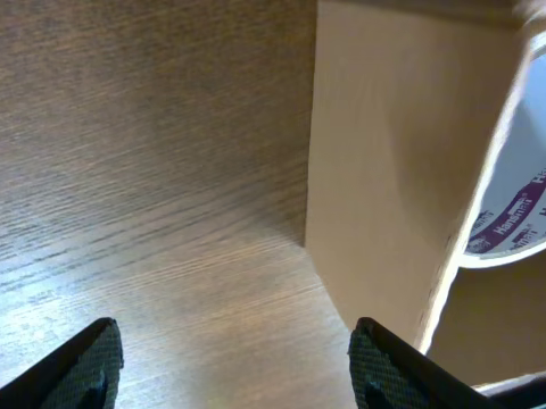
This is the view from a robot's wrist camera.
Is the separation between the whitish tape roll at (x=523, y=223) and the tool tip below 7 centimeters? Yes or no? No.
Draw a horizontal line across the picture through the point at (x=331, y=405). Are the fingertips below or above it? Above.
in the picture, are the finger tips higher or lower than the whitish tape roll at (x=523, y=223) Lower.
